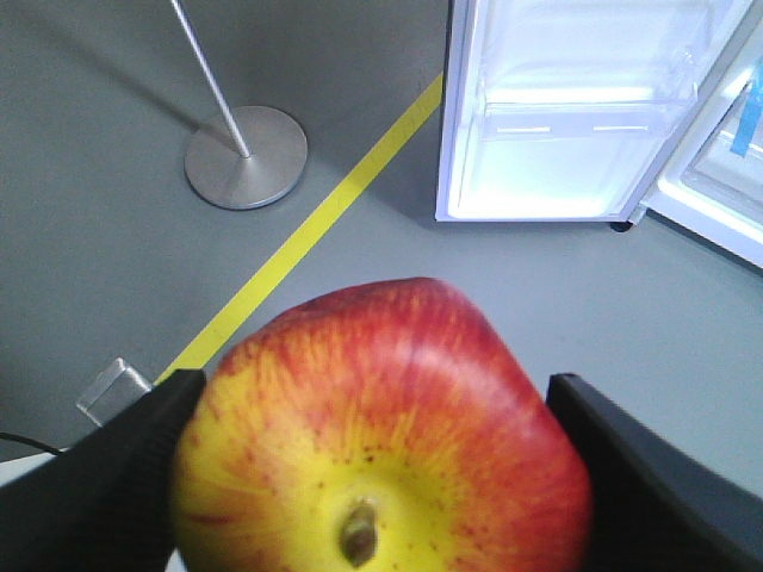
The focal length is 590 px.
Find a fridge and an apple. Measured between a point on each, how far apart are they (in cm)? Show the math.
Fridge: pixel (591, 110), depth ≈ 83.4 cm
Apple: pixel (372, 435), depth ≈ 9.2 cm
Difference across the image ≈ 38.4 cm
Depth difference = 83.4 - 9.2 = 74.2 cm
Straight-line distance = sqrt(difference across the image^2 + depth difference^2) = sqrt(38.4^2 + 74.2^2) = 83.5 cm
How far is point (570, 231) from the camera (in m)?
1.244
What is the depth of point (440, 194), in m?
1.109
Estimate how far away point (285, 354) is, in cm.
9.6
